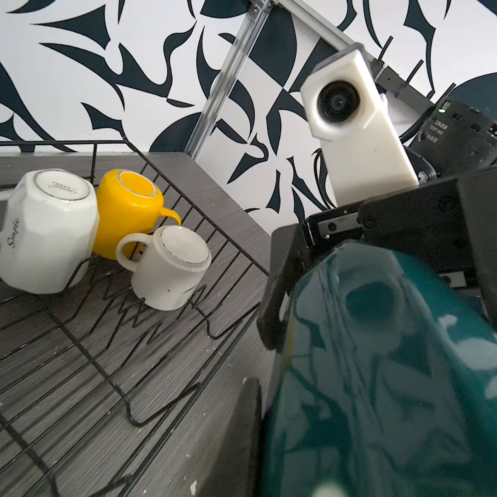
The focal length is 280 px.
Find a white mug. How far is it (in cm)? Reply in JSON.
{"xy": [45, 239], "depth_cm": 27.2}
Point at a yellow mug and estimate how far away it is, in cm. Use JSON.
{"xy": [131, 208], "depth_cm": 35.1}
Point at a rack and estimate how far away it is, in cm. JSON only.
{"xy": [23, 394], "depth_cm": 26.3}
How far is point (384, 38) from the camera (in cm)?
61.3
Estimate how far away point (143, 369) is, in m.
0.341
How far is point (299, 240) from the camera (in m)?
0.175
